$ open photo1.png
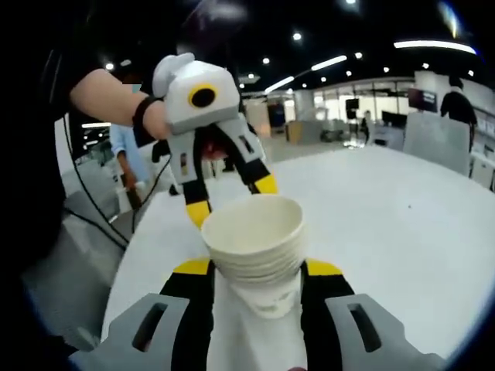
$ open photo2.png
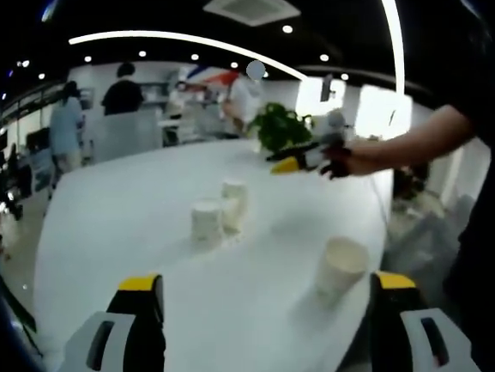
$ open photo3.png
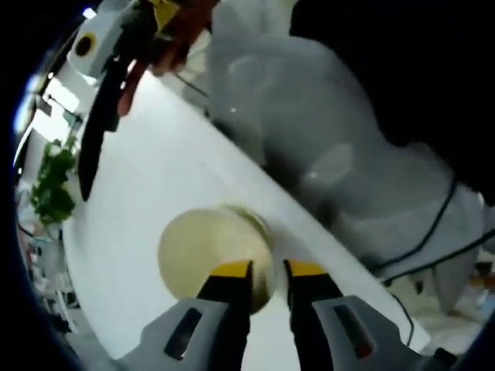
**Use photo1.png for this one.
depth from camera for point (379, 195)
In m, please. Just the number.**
0.31

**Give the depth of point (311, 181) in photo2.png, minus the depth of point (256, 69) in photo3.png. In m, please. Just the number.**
0.55

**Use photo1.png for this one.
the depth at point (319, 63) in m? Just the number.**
3.35

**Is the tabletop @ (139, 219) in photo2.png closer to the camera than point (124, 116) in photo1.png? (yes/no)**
No

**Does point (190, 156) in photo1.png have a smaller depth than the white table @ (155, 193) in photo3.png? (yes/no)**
Yes

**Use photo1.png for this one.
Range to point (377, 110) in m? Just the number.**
3.48

